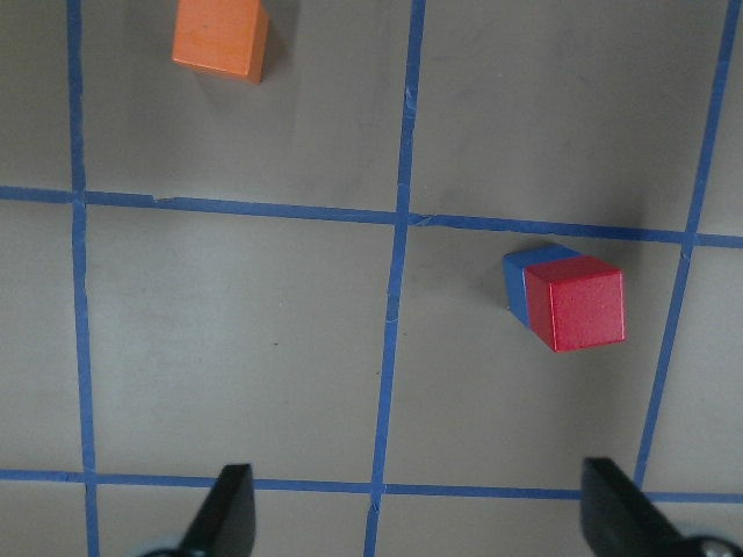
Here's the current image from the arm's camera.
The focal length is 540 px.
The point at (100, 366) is 0.0 inches above the table.
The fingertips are 10.9 inches off the table.
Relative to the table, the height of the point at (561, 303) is 3.8 inches.
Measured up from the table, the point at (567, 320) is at 3.8 inches.
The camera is 16.5 inches above the table.
